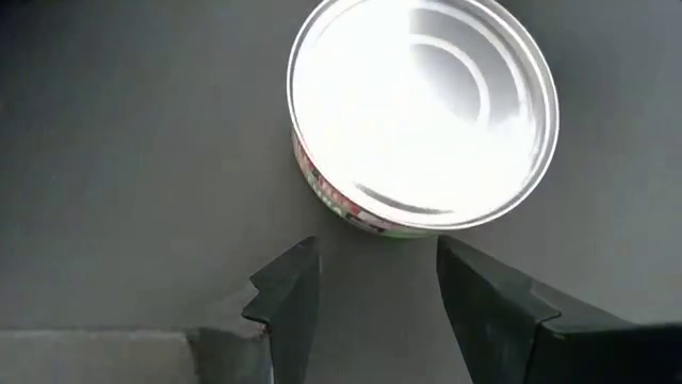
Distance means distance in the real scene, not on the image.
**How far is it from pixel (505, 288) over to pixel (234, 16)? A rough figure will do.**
5 in

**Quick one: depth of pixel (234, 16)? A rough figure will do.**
5 in

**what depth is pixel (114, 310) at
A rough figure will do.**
4 in

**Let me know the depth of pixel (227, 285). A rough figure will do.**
5 in

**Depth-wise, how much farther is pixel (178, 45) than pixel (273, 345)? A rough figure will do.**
3 in

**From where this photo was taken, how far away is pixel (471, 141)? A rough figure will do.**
4 in

